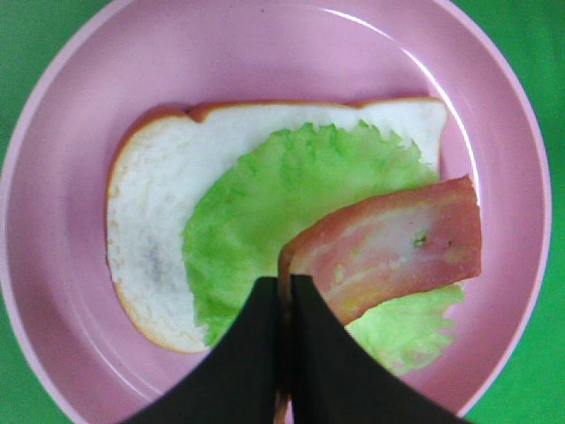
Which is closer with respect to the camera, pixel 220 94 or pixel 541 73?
pixel 220 94

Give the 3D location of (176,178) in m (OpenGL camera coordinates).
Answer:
(-0.038, 0.005, -0.157)

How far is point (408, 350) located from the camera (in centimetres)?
18.6

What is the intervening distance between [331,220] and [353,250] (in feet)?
0.044

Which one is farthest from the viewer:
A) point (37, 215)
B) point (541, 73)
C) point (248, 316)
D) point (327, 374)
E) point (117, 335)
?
point (541, 73)

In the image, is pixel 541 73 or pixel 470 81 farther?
pixel 541 73

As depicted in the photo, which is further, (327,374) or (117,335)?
(117,335)

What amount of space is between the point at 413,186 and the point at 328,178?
36 mm

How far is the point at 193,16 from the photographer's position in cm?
15.7

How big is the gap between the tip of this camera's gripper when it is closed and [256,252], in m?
0.045

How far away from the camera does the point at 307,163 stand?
0.162m

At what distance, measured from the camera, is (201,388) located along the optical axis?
0.068m

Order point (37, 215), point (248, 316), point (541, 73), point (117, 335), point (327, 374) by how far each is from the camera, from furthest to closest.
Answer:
point (541, 73) > point (117, 335) > point (37, 215) > point (248, 316) > point (327, 374)

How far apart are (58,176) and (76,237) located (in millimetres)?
24

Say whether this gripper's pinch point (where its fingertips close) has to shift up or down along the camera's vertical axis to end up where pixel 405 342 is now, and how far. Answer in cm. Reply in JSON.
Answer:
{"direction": "down", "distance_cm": 3.1}

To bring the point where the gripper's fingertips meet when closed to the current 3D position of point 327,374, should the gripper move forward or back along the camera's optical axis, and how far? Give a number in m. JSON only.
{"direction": "back", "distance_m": 0.048}

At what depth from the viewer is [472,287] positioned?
0.201 metres

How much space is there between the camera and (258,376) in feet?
0.236

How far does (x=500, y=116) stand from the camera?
178 mm

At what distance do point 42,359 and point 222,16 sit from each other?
0.450 feet

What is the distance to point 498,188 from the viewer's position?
7.51 inches

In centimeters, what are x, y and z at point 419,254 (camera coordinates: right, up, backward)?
(5.3, -2.4, -16.8)

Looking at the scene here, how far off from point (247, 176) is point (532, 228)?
12.3cm

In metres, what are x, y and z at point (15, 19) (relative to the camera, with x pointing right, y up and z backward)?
(-0.096, 0.063, -0.160)

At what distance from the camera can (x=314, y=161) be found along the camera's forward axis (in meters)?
0.163

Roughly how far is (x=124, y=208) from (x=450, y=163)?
0.446ft

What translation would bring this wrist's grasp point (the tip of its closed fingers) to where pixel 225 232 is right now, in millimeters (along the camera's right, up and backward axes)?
(-20, 17, -40)
